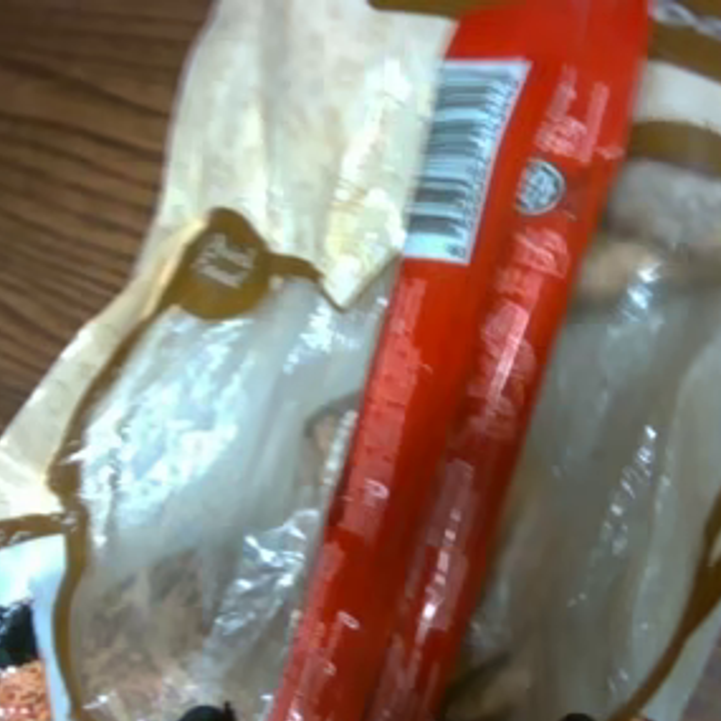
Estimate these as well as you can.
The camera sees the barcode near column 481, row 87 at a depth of 12.4 cm.
